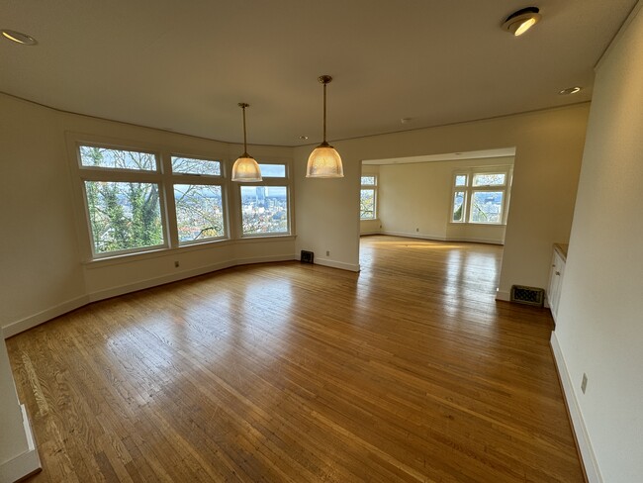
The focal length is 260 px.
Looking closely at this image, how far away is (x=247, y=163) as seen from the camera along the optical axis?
125 inches

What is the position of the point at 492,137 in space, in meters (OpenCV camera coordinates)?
(2.48, -1.52, 3.79)

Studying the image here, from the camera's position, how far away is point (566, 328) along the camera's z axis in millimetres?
2375

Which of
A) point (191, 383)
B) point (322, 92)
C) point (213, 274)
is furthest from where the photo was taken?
point (213, 274)

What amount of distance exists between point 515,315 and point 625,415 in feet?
8.55

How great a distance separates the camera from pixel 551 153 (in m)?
3.46

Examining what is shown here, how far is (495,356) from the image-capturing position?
262 centimetres

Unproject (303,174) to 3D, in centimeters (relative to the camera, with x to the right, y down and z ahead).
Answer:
(-42, -154, 602)

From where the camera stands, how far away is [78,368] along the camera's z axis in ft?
8.04

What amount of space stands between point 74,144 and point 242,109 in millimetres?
2452

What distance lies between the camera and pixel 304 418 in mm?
1908

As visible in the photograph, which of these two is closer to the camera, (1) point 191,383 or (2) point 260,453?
(2) point 260,453

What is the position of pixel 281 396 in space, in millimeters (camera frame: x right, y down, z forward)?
(-325, 1257, 2121)

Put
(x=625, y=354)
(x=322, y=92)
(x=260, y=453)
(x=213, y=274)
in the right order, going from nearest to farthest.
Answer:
(x=625, y=354), (x=260, y=453), (x=322, y=92), (x=213, y=274)

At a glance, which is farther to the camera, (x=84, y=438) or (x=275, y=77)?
(x=275, y=77)

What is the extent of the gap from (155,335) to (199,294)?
1314 mm

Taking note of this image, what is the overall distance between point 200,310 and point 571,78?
16.4 feet

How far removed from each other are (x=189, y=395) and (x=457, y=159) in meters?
9.56

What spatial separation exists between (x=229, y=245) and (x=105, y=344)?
3.28 m

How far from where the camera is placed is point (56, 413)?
1.96 metres

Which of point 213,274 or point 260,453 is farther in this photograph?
point 213,274

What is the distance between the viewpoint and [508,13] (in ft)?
5.28

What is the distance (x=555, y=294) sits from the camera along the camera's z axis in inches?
128
